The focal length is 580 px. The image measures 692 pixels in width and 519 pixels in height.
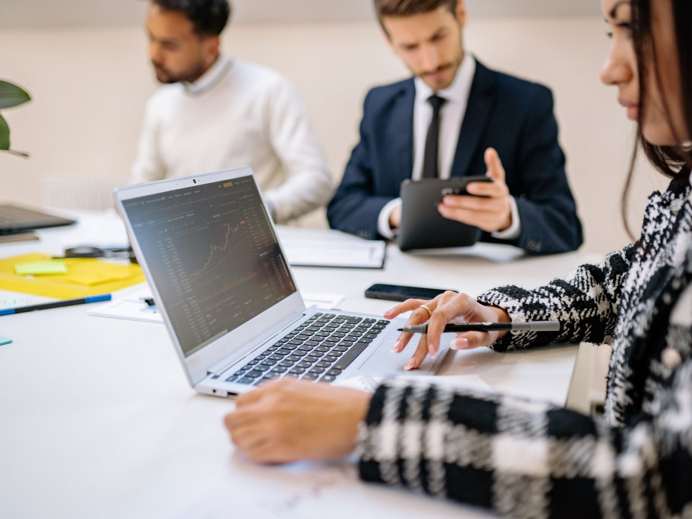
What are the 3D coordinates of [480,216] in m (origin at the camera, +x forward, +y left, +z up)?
(1.30, -0.30, 0.10)

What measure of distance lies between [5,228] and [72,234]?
0.53 ft

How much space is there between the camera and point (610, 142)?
2.34 metres

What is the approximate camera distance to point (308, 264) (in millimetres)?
1280

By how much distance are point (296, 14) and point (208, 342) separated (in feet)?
7.48

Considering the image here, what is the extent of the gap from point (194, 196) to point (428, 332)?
344mm

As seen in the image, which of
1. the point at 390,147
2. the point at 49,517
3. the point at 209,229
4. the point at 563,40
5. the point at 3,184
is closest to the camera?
the point at 49,517

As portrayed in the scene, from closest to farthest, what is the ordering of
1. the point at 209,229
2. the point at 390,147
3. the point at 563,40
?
the point at 209,229 → the point at 390,147 → the point at 563,40

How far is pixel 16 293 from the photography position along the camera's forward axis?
3.55ft

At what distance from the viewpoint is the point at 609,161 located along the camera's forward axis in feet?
7.79

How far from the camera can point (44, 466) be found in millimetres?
531

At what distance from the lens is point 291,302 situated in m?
0.88

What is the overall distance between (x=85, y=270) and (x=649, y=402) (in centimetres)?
107

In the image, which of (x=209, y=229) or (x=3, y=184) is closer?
(x=209, y=229)

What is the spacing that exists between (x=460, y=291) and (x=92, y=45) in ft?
8.85

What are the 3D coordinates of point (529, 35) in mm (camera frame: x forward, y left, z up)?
(2327, -733, 893)

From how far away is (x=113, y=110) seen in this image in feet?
10.1

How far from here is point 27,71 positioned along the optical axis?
3138mm

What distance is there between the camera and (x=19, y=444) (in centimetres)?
57

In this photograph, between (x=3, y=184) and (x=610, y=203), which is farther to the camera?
(x=3, y=184)

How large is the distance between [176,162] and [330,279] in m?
1.46

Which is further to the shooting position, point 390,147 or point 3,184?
point 3,184

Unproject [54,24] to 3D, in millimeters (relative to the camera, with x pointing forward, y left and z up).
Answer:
(3020, 1501, 1211)
